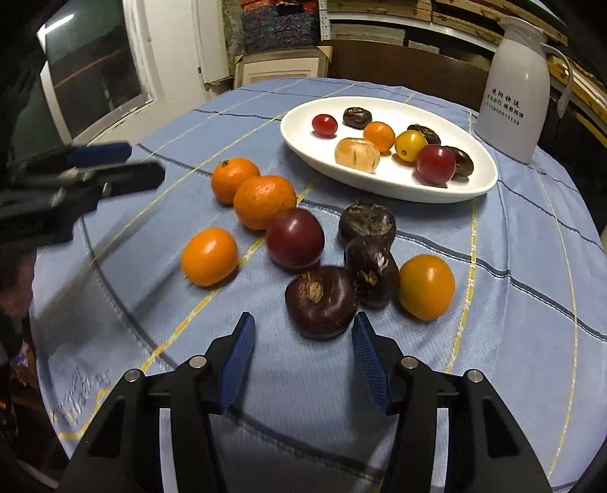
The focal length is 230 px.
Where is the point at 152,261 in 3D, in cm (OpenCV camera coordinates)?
(-13.0, 0.3, 16.9)

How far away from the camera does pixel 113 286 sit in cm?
15.4

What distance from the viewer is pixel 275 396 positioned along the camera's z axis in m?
0.107

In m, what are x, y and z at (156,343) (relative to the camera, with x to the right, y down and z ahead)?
(-0.099, 0.057, 0.125)

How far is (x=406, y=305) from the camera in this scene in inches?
4.81

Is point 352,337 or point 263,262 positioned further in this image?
point 263,262

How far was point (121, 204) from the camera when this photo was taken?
22.9 centimetres

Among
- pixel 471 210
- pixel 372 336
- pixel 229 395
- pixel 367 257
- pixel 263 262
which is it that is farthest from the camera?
pixel 471 210

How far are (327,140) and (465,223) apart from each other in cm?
17.8

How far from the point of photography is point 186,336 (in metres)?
0.129

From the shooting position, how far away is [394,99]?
0.408 m

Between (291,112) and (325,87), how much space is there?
346 millimetres

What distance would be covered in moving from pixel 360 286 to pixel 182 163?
0.941 ft

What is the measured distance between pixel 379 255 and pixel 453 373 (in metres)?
0.084

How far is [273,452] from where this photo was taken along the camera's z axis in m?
0.087

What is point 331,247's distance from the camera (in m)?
0.167

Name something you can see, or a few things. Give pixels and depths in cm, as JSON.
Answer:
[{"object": "yellow-orange tomato", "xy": [427, 286], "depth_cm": 11.1}, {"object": "small orange tomato", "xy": [209, 256], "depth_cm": 13.5}, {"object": "dark red tomato", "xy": [295, 238], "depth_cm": 13.6}]

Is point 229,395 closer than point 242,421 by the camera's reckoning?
Yes
